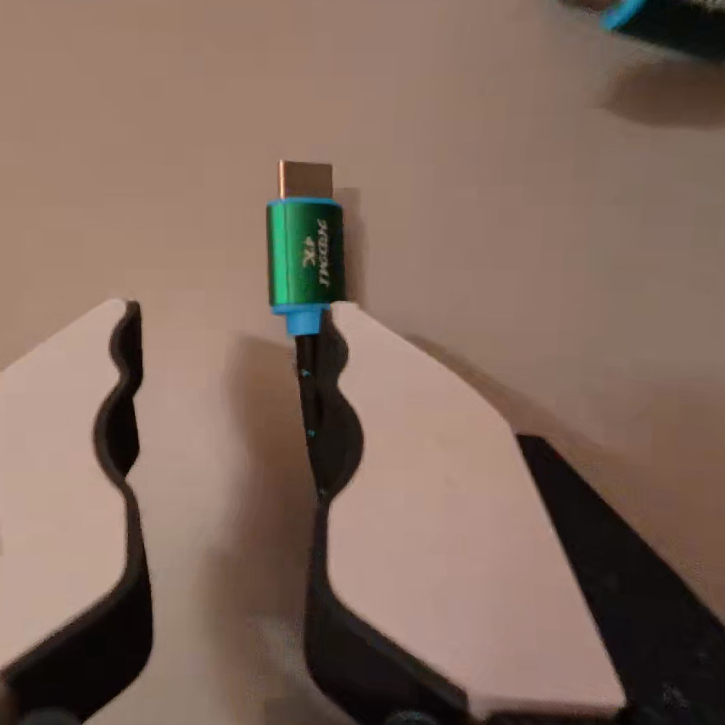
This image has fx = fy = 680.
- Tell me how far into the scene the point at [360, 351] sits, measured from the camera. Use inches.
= 4.4
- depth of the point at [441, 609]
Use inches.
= 2.9
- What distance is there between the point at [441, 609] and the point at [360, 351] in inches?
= 1.9
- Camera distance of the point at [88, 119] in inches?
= 7.6
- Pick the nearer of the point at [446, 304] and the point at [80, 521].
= point at [80, 521]
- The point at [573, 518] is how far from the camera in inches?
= 3.4
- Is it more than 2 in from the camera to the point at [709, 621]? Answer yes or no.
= Yes.
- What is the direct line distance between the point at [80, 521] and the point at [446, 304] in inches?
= 4.8
